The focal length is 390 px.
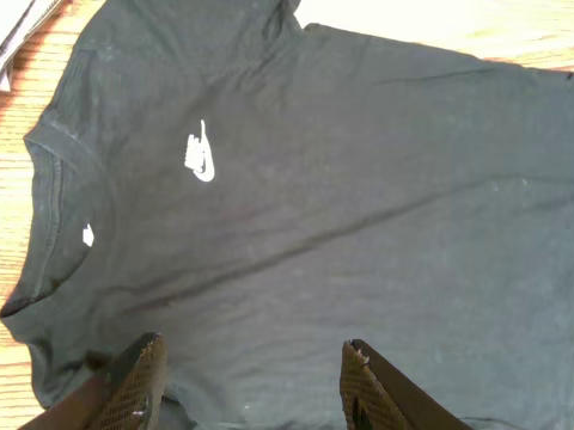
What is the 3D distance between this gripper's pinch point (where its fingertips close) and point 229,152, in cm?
25.8

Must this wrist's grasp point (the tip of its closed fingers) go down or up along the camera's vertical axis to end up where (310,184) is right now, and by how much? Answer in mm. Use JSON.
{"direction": "up", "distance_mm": 61}

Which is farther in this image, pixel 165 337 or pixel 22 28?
pixel 165 337

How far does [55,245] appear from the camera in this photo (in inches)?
12.11

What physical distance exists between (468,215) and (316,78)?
0.197 metres

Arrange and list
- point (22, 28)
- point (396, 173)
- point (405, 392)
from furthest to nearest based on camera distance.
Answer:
point (396, 173)
point (22, 28)
point (405, 392)

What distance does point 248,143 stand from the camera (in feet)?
1.103

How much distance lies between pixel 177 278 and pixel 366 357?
27.6cm

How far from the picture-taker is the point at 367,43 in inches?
13.86

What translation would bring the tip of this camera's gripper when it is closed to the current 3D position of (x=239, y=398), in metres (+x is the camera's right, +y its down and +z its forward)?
(-0.035, 0.136, 0.261)

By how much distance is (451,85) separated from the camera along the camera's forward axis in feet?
1.226

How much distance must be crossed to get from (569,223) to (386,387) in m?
0.440

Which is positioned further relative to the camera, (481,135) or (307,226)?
(481,135)

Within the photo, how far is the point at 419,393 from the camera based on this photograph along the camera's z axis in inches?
2.65

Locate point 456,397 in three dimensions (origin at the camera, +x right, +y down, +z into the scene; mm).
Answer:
(171, 185, 406)

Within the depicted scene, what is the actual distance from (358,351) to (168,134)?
279mm

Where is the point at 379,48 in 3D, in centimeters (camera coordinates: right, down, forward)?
(8.2, -15.0, 35.5)

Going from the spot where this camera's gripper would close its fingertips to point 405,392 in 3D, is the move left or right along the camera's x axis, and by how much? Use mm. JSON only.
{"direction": "right", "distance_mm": 29}

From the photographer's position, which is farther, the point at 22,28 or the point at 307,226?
the point at 307,226

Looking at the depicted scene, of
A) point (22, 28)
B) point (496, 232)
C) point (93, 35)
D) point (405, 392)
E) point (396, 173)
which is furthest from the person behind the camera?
point (496, 232)

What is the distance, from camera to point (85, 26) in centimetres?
29.9

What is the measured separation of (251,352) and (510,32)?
38.6 centimetres

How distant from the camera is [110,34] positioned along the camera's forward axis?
0.304 metres

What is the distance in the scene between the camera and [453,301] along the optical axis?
395 mm

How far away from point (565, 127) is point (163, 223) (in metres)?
0.400

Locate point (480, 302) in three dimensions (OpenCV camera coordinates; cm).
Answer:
(19.2, 8.8, 40.2)

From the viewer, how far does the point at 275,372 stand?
0.361 metres
